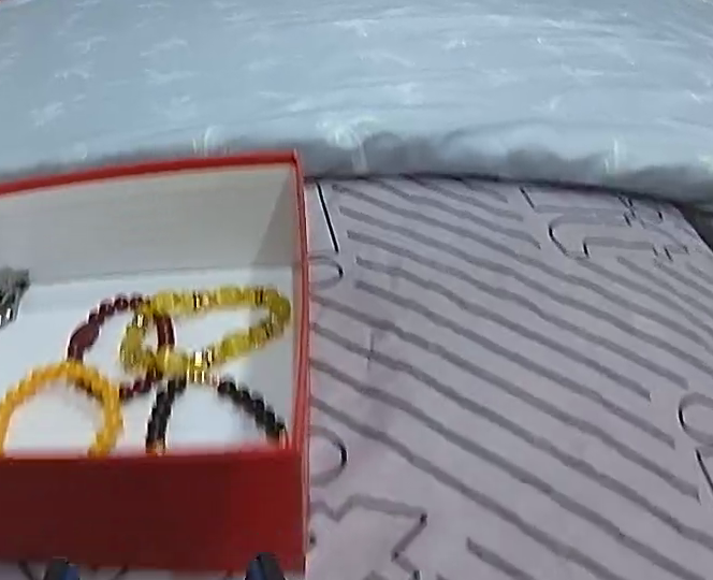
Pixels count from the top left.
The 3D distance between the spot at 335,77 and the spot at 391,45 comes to 10 centimeters.
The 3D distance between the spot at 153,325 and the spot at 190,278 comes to 4 centimeters.
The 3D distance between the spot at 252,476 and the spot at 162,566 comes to 6 centimeters.
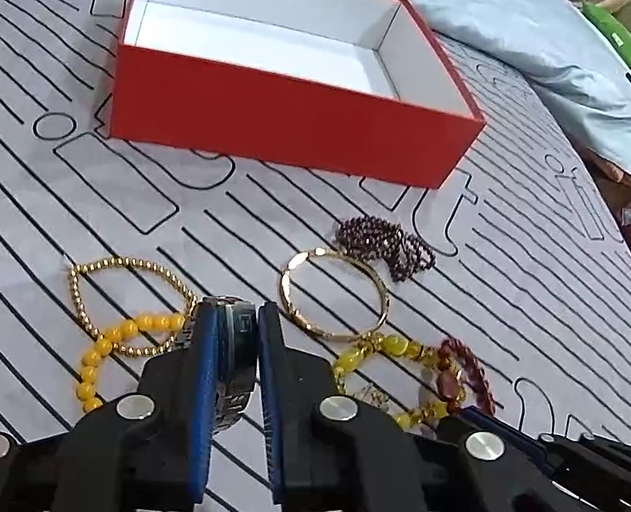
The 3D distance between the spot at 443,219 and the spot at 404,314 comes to 9 centimeters.
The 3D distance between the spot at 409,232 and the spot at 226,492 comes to 19 centimeters.
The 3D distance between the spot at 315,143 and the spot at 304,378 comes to 21 centimeters.
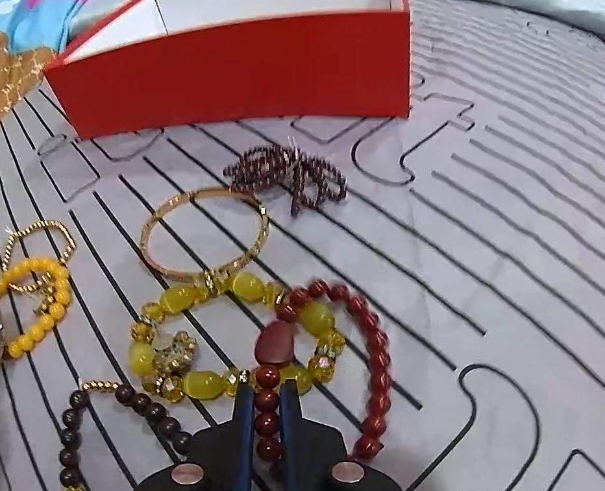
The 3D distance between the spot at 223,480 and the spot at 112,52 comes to 23 centimeters.
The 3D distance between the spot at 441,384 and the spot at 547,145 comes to 16 centimeters.
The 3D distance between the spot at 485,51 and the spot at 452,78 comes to 6 centimeters.
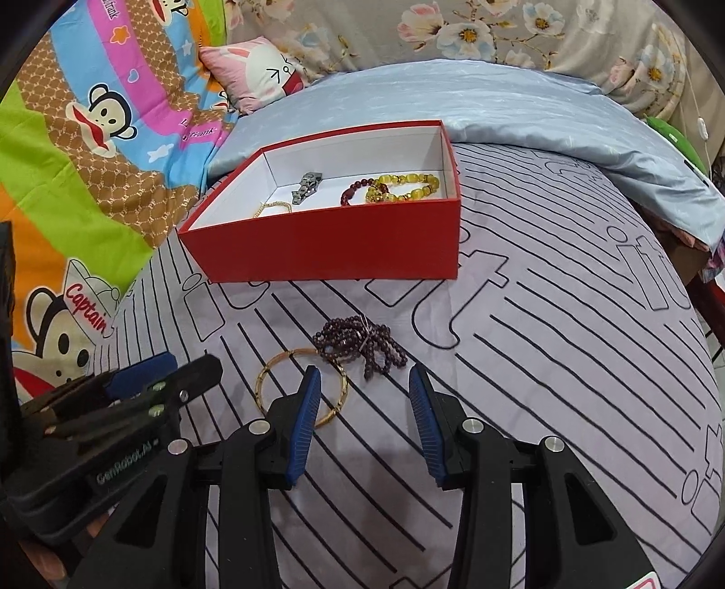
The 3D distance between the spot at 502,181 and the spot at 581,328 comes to 19 centimeters.
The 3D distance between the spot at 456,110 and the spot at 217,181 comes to 45 centimeters.
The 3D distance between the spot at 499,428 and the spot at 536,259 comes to 13 centimeters.
